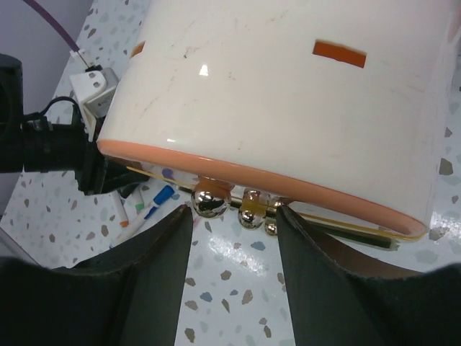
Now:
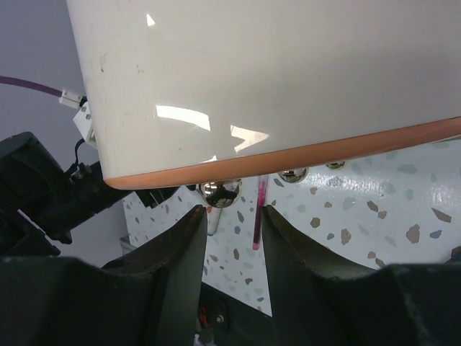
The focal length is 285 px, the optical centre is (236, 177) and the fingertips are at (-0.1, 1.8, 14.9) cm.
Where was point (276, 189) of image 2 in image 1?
[202, 232]
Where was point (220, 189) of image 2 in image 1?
[212, 201]
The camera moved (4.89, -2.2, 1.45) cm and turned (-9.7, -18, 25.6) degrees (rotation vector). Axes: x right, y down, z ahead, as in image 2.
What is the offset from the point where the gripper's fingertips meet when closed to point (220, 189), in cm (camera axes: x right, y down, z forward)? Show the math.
In image 1: (212, 201)
Lens distortion: small
Without the rotation = (212, 201) rotated by (9.7, 18, -25.6) degrees = (302, 142)
Parallax in x = 302 - 220 = 82 px
Pixels from centre = 302 - 236 = 66 px
Depth = (focal length * move right - pixels from centre * move ahead) / parallax = (285 * 4.89 - 66 * 1.45) / 82 = (1393.65 - 95.7) / 82 = 1297.95 / 82 = 15.8 cm
Right of the camera = (x - centre x) * depth / focal length = (220 - 236) * 15.8 / 285 = -0.9 cm
Down from the camera = (y - centre y) * depth / focal length = (189 - 177) * 15.8 / 285 = 0.7 cm
From the fingertips = (right, down, depth) - fingertips = (-0.9, 0.7, 15.8) - (-0.1, 1.8, 14.9) = (-0.8, -1.1, 0.9) cm
If I closed now, would that point be between the fingertips? maybe
